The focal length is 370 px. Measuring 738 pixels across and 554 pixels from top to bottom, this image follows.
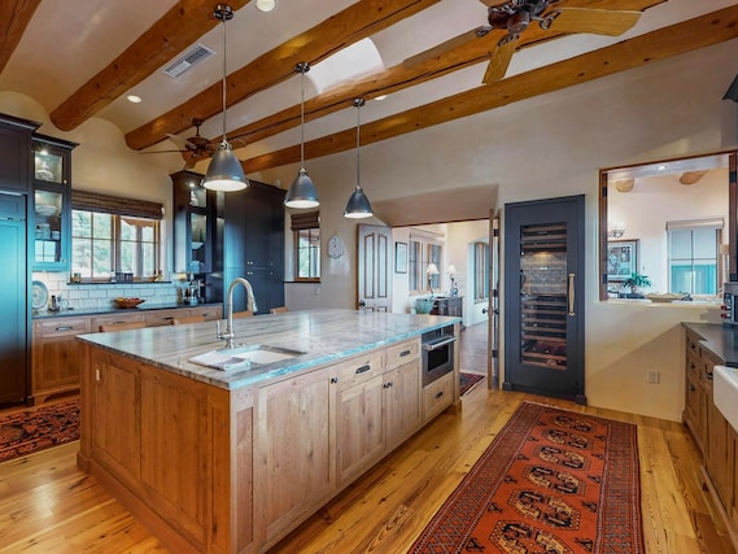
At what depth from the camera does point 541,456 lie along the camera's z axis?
8.89ft

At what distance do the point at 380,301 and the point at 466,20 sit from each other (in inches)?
153

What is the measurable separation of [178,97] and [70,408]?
3.33 meters

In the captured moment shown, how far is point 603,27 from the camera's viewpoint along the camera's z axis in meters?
2.07

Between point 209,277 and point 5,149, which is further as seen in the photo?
point 209,277

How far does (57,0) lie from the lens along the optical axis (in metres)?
2.62

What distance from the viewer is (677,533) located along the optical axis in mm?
1928

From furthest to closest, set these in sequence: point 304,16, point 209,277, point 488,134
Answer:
1. point 209,277
2. point 488,134
3. point 304,16

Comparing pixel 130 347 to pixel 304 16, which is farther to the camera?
pixel 304 16

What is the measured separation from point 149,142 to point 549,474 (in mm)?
5366

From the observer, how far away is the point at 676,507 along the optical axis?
2141 millimetres

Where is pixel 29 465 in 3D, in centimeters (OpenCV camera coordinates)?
(-231, 128, 248)

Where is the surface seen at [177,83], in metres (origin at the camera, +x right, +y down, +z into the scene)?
(-1.92, -1.93, 3.69)

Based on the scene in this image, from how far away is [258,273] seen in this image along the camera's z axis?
5853 millimetres

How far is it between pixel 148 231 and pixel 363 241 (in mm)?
2965

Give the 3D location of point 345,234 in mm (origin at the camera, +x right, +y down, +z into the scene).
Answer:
(-357, -645, 5603)

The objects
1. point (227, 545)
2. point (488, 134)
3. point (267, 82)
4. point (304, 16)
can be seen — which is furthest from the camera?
point (488, 134)

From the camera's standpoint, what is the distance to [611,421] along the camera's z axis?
133 inches

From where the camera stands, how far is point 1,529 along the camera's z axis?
73.1 inches

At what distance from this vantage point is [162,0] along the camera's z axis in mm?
2570

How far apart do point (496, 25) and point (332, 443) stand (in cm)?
247

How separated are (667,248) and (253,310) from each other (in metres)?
8.30

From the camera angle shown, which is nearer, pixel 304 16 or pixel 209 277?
pixel 304 16
